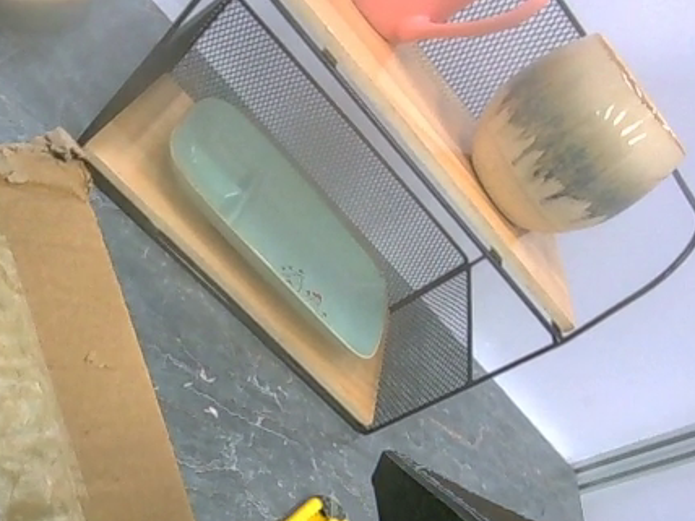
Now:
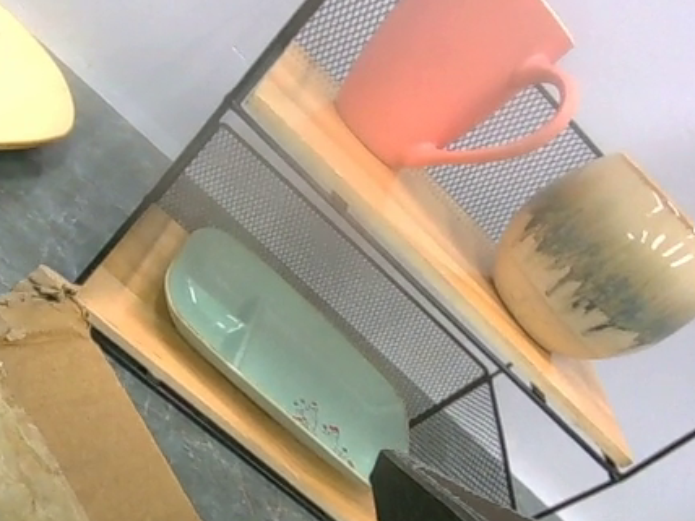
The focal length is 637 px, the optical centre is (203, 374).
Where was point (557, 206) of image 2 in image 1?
[531, 81]
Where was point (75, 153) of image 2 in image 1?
[95, 18]
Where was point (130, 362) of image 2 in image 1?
[134, 211]
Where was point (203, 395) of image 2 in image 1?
[198, 247]
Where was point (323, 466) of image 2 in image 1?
[303, 326]
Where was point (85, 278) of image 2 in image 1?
[95, 129]
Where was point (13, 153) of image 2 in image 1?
[35, 8]
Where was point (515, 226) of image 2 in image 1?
[495, 102]
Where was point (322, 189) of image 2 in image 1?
[315, 45]
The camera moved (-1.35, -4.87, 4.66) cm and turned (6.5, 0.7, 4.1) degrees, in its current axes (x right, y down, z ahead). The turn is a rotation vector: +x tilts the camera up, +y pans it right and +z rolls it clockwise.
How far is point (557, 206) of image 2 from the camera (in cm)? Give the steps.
Same point in image 1: (531, 81)
Lens distortion: small
Corrected for the turn = (531, 81) rotated by (-6.5, -0.7, -4.1) degrees = (489, 145)
Parallax in x = 489 - 557 = -68 px
Pixels from centre = 489 - 203 = 286 px
Depth = (focal length * move right - pixels from centre * move ahead) / parallax = (637 * (-1.35) - 286 * 4.66) / (-68) = (-859.95 - 1332.76) / (-68) = -2192.71 / (-68) = 32.2 cm
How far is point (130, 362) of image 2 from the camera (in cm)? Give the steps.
Same point in image 1: (134, 211)
Lens distortion: small
Corrected for the turn = (134, 211) rotated by (-6.5, -0.7, -4.1) degrees = (119, 291)
Parallax in y = 291 - 362 = -71 px
Pixels from centre = 291 - 374 = -83 px
Depth = (focal length * move down - pixels from centre * move ahead) / parallax = (637 * (-4.87) - (-83) * 4.66) / (-71) = (-3102.19 - (-386.78)) / (-71) = -2715.41 / (-71) = 38.2 cm
